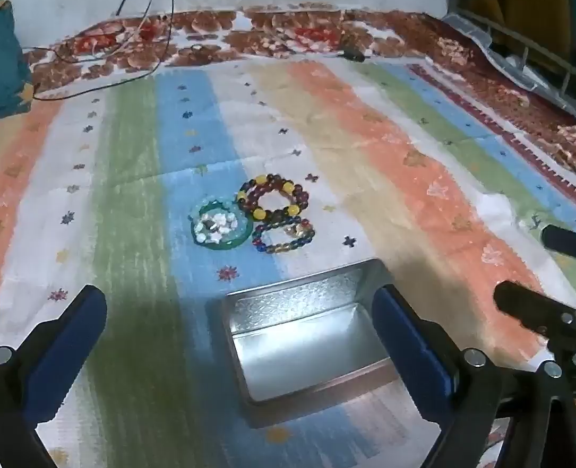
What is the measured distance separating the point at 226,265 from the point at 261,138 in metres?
0.240

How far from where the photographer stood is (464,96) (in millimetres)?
759

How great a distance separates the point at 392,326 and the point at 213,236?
28.0 centimetres

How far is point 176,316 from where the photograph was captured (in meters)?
0.285

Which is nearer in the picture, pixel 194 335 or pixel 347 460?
pixel 347 460

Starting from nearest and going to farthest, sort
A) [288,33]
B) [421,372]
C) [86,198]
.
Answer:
[421,372] → [86,198] → [288,33]

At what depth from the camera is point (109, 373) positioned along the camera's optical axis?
23.3cm

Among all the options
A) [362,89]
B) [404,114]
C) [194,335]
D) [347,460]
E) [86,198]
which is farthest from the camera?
[362,89]

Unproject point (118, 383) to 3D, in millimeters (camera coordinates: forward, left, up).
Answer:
(229, 137, -132)

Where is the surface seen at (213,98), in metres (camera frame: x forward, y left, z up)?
(0.581, 0.140, 0.261)

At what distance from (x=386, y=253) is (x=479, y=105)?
659 millimetres

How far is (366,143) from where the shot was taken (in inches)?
20.15

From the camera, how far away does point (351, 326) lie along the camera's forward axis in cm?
29.8

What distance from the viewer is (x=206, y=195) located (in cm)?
40.4

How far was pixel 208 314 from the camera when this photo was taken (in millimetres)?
294

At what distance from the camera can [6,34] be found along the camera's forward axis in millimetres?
561

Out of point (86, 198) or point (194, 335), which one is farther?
point (86, 198)

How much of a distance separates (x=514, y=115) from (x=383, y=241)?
0.713 metres

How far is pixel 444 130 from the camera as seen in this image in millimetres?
600

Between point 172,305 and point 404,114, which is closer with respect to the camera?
point 172,305

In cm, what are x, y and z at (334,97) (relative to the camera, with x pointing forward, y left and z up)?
(62.4, -10.1, 27.5)

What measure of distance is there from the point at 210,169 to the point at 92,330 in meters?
0.372

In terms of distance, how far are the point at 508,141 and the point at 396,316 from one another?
28.94 inches
